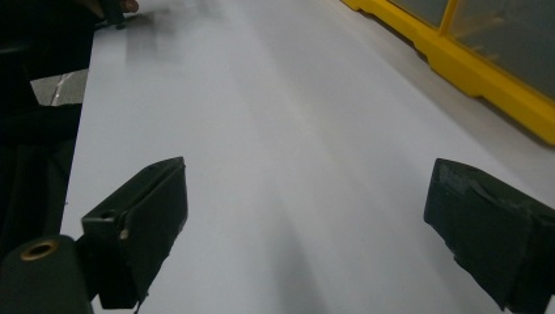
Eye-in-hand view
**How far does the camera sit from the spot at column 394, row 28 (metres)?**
Roughly 0.305 m

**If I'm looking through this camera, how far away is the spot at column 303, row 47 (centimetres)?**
Roughly 31.9 cm

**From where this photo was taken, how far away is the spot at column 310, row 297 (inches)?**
Roughly 6.2 in

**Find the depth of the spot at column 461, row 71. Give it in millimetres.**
Roughly 236 mm

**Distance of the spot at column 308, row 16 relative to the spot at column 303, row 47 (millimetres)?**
Roughly 75 mm

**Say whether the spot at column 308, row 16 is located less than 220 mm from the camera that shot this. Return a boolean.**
False

